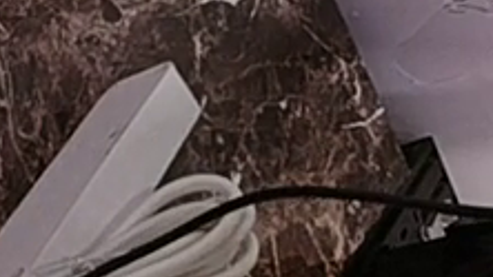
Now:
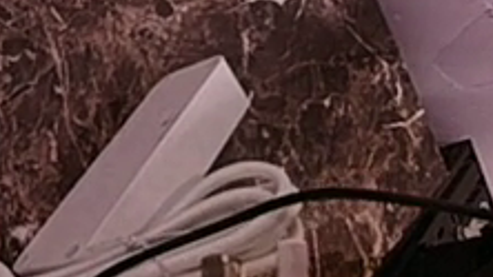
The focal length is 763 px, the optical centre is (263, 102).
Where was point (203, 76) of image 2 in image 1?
[152, 84]
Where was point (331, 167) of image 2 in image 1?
[290, 171]
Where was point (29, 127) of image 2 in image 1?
out of view
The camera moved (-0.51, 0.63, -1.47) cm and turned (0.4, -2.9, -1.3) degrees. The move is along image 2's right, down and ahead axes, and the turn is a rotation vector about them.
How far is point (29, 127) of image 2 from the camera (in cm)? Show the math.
Same point in image 1: out of view, so can't triangulate
Depth by eye ~ 35.1 cm
